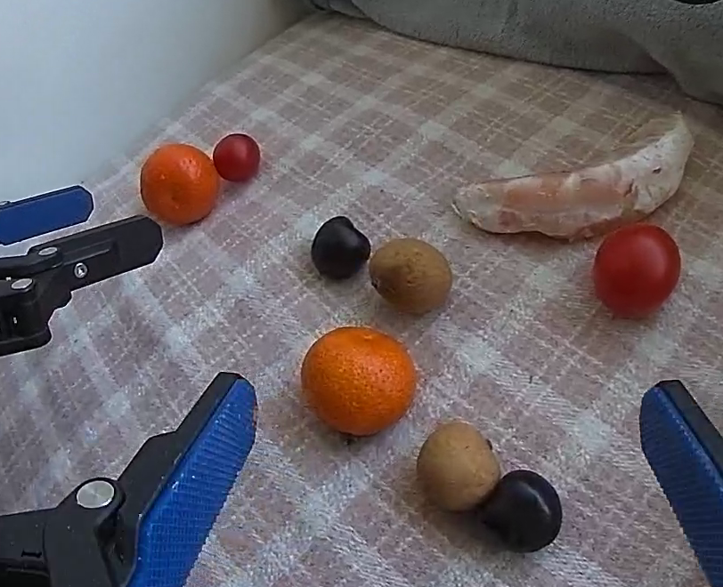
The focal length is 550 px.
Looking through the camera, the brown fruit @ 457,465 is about 6 in away.
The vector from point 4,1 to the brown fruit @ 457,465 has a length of 13 in.
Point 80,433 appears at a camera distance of 8 in.
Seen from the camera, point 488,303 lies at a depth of 8 in.
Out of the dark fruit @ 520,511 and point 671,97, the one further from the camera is point 671,97.
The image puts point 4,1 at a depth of 9 in.
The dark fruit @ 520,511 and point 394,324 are 4 in apart.
